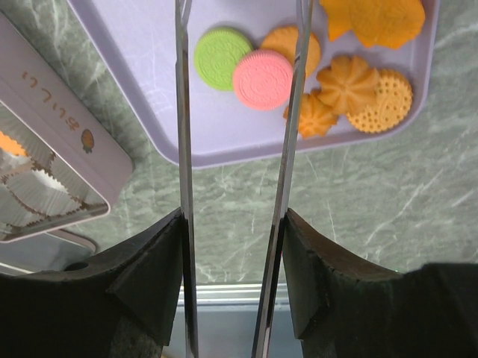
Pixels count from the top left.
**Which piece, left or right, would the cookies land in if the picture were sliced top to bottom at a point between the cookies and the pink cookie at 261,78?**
right

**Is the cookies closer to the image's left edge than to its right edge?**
no

